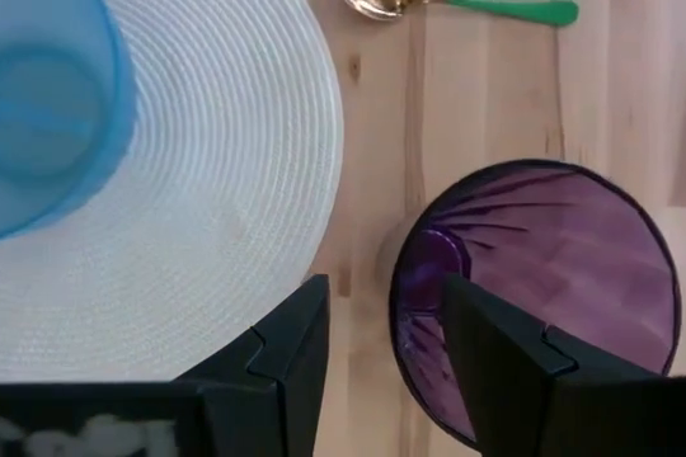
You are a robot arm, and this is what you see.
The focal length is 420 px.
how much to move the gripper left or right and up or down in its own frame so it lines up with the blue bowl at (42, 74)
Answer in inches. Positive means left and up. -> +8.3, +2.1
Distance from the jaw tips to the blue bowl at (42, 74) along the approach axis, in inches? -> 7.3
